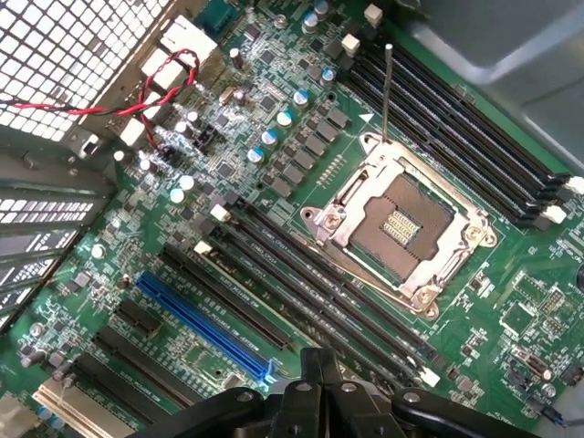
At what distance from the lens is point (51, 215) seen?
166mm

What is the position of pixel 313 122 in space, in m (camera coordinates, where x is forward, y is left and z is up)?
(0.209, -0.013, 0.059)

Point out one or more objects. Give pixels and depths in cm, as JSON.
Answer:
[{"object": "socket", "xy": [401, 224], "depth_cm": 21.3}]

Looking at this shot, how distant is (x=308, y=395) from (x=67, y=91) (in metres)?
0.155

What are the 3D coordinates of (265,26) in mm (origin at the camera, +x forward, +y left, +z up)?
(208, 15, 115)

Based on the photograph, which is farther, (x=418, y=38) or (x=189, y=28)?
(x=418, y=38)

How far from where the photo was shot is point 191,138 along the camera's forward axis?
20.9 cm

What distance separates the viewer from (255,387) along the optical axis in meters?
0.214

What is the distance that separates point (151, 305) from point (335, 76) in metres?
0.172

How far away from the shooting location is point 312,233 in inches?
8.31

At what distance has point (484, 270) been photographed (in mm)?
215

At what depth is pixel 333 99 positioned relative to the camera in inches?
8.27

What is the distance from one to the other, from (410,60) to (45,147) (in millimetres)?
196

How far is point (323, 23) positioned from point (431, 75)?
7.0 cm

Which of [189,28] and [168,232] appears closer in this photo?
[189,28]

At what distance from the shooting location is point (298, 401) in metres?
0.097

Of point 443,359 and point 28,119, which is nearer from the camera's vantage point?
point 28,119

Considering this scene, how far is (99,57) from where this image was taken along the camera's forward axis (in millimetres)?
154
